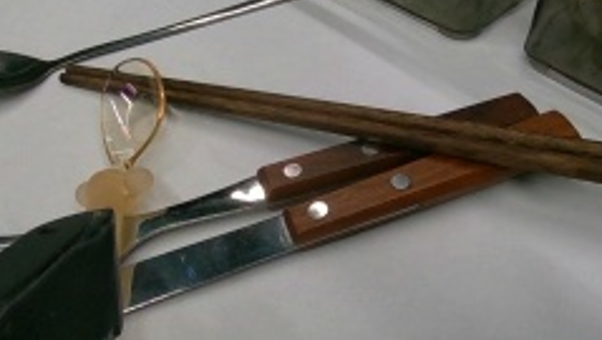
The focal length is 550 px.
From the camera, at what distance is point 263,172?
0.574ft

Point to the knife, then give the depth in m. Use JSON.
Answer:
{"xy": [295, 230], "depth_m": 0.158}

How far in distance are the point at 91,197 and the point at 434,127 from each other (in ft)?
0.356

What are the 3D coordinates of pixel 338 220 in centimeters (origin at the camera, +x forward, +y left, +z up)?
(15.9, -1.1, -1.5)

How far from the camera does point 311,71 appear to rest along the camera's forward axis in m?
0.221

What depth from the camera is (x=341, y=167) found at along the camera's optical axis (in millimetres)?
172

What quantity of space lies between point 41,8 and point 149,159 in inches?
5.01

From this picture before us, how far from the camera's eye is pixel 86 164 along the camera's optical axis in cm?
19.6

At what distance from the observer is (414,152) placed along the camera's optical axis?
0.571 feet

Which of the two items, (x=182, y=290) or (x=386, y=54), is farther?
(x=386, y=54)

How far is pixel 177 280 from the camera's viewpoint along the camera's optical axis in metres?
0.158

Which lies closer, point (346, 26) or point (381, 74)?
point (381, 74)

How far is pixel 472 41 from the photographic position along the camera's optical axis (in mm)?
226

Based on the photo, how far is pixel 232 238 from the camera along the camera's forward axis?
16.4cm

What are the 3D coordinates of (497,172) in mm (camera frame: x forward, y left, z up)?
(167, -61, -1)

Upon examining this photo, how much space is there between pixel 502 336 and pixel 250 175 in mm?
93

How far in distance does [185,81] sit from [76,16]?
9.0cm

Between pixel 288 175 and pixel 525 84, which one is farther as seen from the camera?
pixel 525 84
